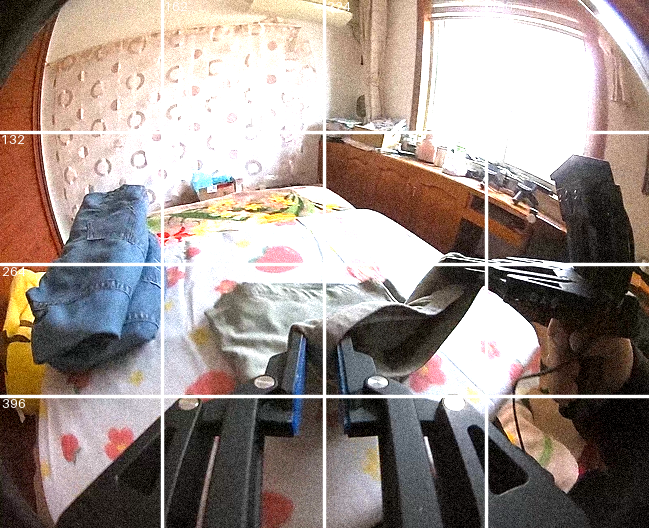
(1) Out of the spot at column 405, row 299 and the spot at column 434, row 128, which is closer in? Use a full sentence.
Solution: Of the spot at column 405, row 299 and the spot at column 434, row 128, the shallower in depth is the spot at column 405, row 299.
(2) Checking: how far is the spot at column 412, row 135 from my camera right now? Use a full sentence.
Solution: The spot at column 412, row 135 appears at a camera distance of 168.3 centimetres.
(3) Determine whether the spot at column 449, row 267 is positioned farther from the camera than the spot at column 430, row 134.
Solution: no
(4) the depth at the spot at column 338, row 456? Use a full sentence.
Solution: The camera sees the spot at column 338, row 456 at a depth of 16.0 centimetres.
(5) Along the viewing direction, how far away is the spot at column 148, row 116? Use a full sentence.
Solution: Measured from the camera, the spot at column 148, row 116 is 122.7 centimetres away.
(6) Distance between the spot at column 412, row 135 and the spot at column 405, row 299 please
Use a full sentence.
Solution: distance from the spot at column 412, row 135 to the spot at column 405, row 299 is roughly 186.3 centimetres
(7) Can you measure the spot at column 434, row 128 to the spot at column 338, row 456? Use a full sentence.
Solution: Measured in 3D, the distance from the spot at column 434, row 128 to the spot at column 338, row 456 is 216.7 centimetres.
